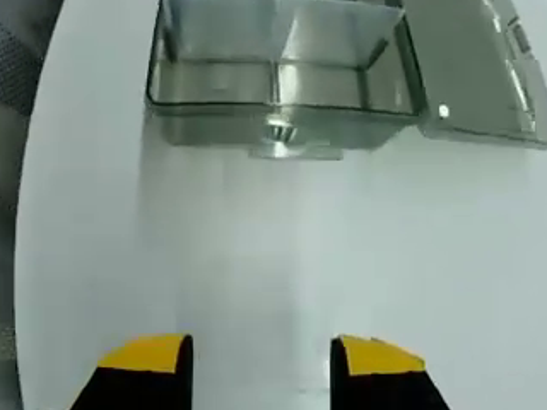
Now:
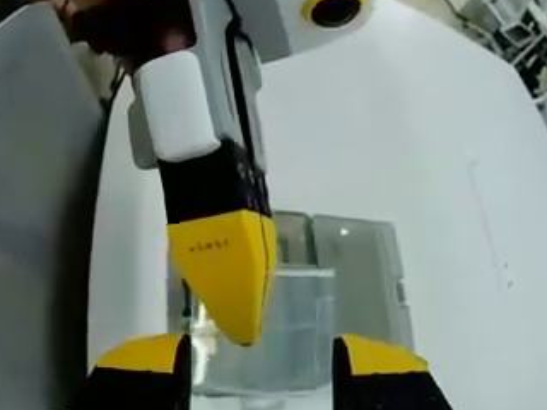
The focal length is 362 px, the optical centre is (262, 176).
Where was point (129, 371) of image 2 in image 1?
on the gripper
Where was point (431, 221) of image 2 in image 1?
[539, 0]
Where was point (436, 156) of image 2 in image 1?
out of view
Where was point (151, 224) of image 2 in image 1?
out of view
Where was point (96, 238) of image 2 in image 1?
out of view
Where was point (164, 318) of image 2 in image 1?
[155, 43]
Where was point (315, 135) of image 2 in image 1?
out of view
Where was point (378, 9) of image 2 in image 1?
out of view
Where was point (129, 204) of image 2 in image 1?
out of view
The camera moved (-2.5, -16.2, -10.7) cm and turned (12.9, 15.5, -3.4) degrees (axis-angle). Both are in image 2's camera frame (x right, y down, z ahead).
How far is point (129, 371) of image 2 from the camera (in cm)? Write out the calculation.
Match in image 1: it moves with the camera, so can't triangulate
Estimated depth: about 7.8 cm
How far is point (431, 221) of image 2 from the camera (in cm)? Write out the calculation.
Match in image 1: (539, 0)
Lens distortion: too large to triangulate
Estimated depth: about 46.9 cm
